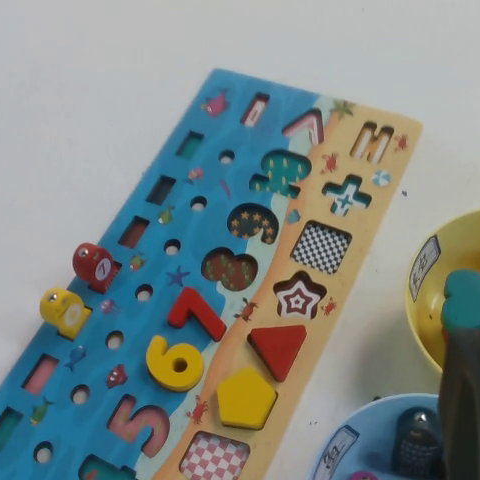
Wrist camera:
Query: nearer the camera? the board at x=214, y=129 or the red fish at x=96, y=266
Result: red fish
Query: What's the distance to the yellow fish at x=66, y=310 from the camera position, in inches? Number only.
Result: 15.1
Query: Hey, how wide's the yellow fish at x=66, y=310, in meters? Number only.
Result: 0.024
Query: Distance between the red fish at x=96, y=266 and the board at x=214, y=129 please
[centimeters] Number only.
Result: 15.2
